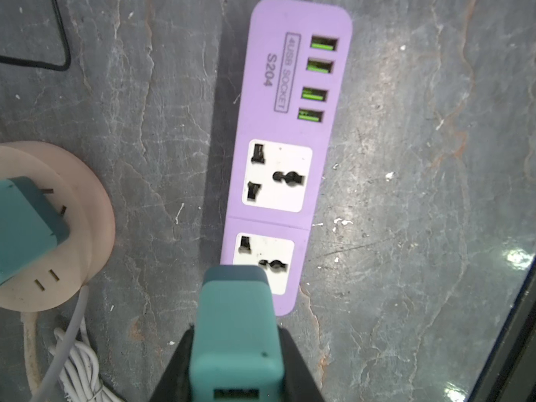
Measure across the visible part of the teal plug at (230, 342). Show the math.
True size ~ 2.5 cm
Edge pixels: (192, 342), (280, 342)
Size in the image = 280 - 192 = 88 px
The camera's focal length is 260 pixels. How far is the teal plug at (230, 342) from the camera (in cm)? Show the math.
Depth = focal length * true size / size in the image = 260 * 2.5 / 88 = 7.4 cm
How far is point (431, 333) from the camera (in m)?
0.19
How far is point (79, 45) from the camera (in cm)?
15.4
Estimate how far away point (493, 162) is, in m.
0.16
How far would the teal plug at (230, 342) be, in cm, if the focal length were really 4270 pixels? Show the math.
Depth = focal length * true size / size in the image = 4270 * 2.5 / 88 = 121.3 cm
